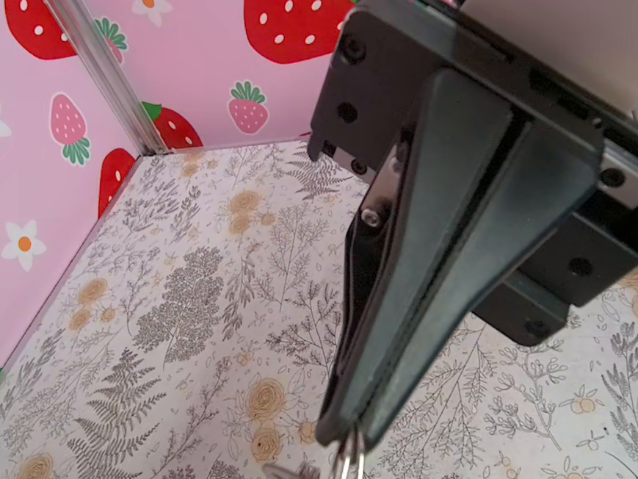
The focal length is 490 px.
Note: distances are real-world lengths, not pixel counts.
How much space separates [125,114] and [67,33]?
0.139 metres

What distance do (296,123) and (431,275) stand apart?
2.327 ft

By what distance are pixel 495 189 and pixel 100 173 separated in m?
0.779

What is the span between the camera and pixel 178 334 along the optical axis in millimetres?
551

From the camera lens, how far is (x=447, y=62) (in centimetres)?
11.9

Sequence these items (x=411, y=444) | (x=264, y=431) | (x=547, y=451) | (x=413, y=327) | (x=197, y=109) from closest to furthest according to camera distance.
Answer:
(x=413, y=327) < (x=547, y=451) < (x=411, y=444) < (x=264, y=431) < (x=197, y=109)

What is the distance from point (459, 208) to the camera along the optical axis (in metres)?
0.108

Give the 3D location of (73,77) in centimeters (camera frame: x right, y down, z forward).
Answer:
(-36.9, -22.7, 74.0)

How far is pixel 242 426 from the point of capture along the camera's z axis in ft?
1.499

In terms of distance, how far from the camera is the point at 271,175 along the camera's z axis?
691mm

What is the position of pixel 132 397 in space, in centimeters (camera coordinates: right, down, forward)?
(-19.3, 15.2, 51.3)

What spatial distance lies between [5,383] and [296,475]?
39.0 cm

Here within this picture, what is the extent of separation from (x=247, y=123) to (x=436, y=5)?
0.705 m

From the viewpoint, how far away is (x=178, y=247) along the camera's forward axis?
64.8 centimetres

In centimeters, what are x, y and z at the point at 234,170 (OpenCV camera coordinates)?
(-12.6, -9.5, 72.6)

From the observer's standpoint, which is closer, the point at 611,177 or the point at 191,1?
the point at 611,177

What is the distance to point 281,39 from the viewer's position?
0.690m

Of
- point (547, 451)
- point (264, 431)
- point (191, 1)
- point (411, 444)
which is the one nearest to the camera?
point (547, 451)

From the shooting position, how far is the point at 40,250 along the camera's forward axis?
26.74 inches

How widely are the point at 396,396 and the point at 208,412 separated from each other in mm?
418

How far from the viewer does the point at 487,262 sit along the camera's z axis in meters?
0.105

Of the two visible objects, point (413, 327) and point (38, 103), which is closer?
point (413, 327)
